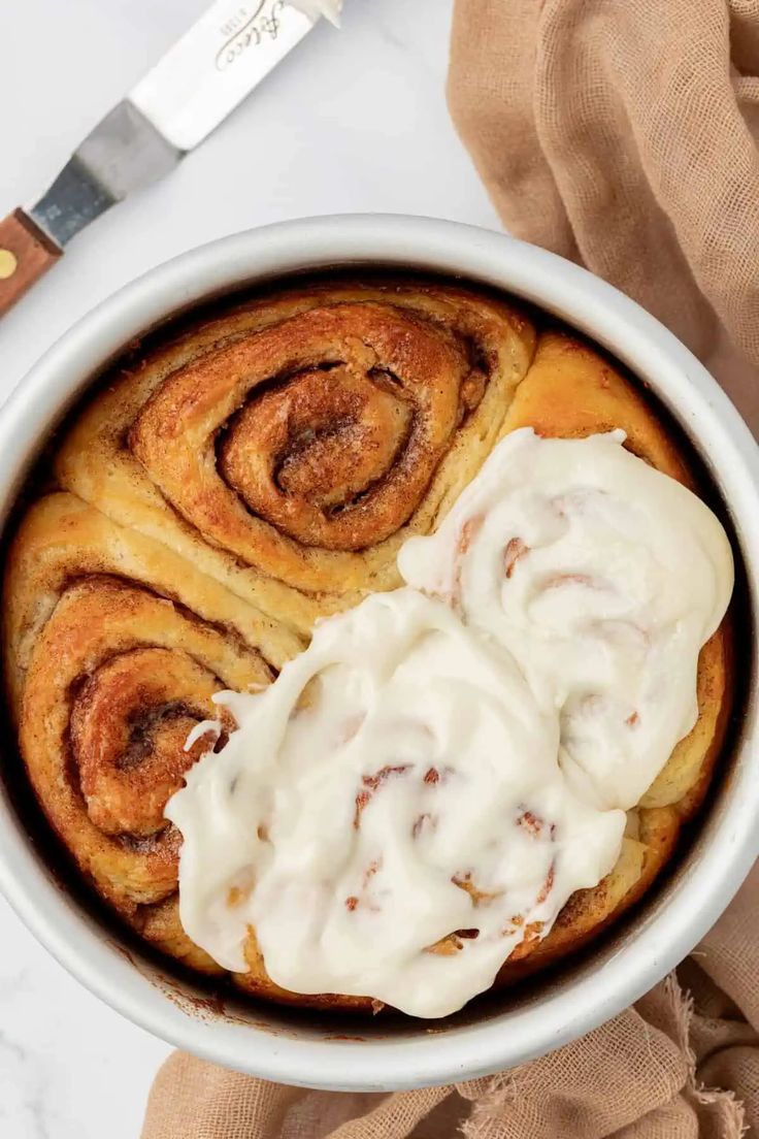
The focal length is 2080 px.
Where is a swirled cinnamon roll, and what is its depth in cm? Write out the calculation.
Pixel: (301, 435)
Opposite edges: (87, 500), (530, 357)
Apparent size = sqrt((530 - 87)^2 + (500 - 357)^2) = 466 px
Physical size ≈ 11.0 cm
Depth = focal length * physical size / apparent size = 2080 * 11.0 / 466 = 49.1 cm
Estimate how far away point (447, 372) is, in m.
0.488
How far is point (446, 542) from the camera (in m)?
0.485
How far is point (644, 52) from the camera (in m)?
0.540
